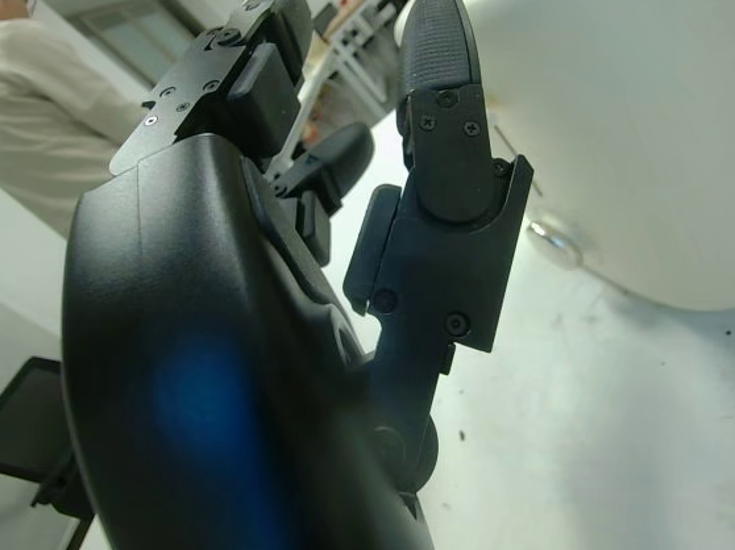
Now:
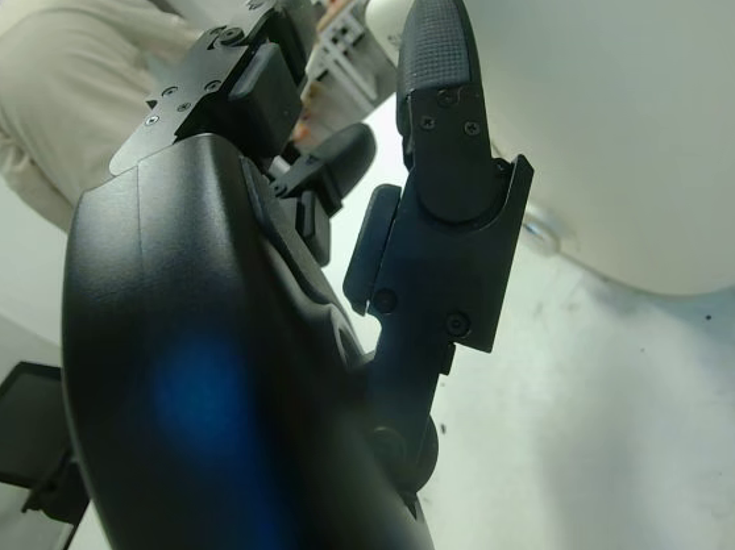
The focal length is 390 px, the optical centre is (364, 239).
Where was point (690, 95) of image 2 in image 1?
[719, 120]
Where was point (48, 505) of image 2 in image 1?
[57, 500]
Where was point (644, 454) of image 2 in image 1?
[664, 466]
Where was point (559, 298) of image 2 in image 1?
[578, 309]
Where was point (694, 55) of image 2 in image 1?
[725, 83]
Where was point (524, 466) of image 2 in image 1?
[544, 475]
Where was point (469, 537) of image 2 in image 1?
[489, 543]
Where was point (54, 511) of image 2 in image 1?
[63, 505]
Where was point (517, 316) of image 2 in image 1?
[535, 326]
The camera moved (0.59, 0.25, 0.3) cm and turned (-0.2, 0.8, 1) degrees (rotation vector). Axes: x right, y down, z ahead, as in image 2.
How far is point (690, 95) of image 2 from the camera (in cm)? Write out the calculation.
Same point in image 1: (719, 120)
Lens distortion: small
With the camera's turn undone = (719, 120) rotated by (0.2, -0.8, -1) degrees = (707, 114)
Shift in y = 114 − 95 = 19 px
Pixels from centre = 114 − 239 = -125 px
Depth = (focal length × move down − pixels from centre × move ahead) ÷ shift = (390 × 0.25 − (-125) × 0.3) ÷ 19 = (97.5 − (-37.5)) ÷ 19 = 135 ÷ 19 = 7.1 cm
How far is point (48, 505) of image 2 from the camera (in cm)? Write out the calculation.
Same point in image 1: (57, 500)
Lens distortion: too large to triangulate
Depth by eye ≈ 57.9 cm
